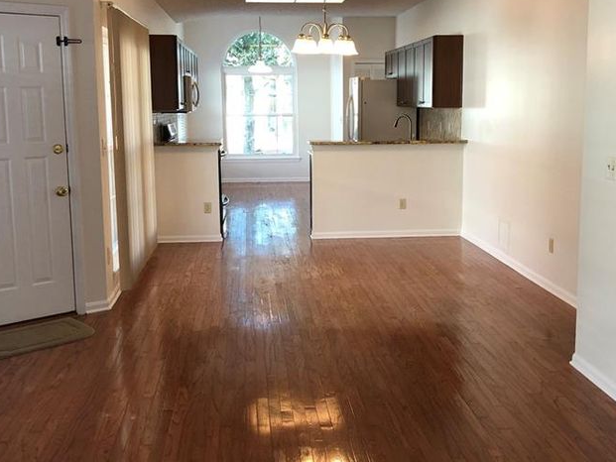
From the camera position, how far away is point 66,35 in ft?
14.3

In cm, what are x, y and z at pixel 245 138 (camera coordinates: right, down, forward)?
(-107, -159, 1158)

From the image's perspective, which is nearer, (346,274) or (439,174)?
(346,274)

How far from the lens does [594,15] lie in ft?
10.9

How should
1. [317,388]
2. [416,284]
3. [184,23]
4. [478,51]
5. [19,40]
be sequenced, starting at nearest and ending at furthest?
[317,388] < [19,40] < [416,284] < [478,51] < [184,23]

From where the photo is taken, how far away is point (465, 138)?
701 centimetres

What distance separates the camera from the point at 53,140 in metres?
4.44

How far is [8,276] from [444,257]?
12.0ft

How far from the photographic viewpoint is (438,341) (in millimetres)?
4097

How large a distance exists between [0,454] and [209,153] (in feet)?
14.2

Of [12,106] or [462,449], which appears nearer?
[462,449]

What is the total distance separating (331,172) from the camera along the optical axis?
22.9 feet

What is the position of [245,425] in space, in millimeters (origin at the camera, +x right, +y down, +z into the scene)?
(-281, 877, 3105)

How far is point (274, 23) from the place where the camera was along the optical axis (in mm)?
11072

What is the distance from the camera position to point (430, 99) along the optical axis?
7.01 meters

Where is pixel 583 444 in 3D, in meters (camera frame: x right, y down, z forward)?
(1.17, 0.90, 2.88)

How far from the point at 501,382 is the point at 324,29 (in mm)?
3308

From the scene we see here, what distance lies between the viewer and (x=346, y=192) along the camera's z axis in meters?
7.04

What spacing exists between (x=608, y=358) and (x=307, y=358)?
5.19ft

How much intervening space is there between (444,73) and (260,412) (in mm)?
4673

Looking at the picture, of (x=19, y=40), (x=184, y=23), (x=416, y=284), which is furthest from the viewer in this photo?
(x=184, y=23)

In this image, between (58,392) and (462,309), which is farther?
(462,309)

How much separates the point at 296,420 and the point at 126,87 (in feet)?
10.6
